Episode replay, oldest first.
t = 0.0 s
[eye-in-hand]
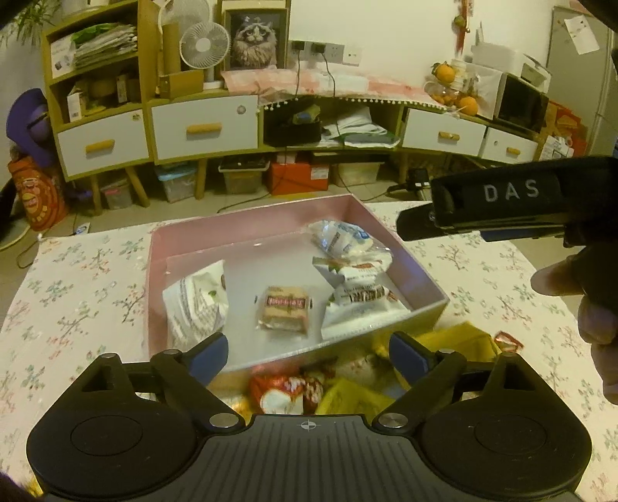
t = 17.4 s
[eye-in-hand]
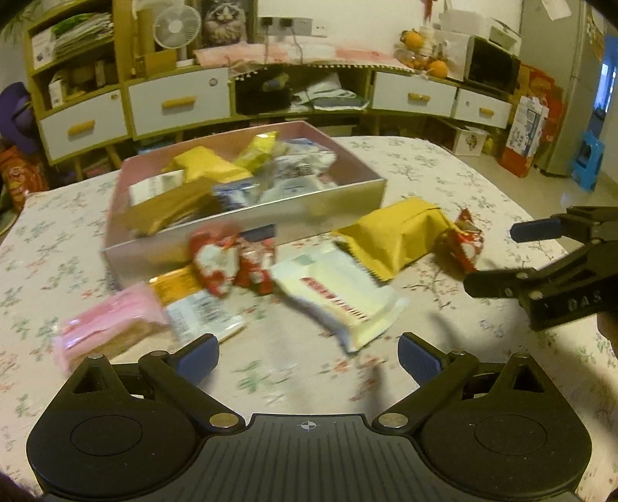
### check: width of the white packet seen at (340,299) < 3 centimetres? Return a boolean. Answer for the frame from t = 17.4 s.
False

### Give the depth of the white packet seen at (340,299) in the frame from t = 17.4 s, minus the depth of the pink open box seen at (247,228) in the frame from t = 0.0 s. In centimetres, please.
-15.0 centimetres.

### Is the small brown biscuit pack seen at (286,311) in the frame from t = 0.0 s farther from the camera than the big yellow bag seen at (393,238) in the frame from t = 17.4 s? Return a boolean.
True

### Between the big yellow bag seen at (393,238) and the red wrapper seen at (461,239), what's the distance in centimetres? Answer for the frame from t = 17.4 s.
7.0 centimetres.

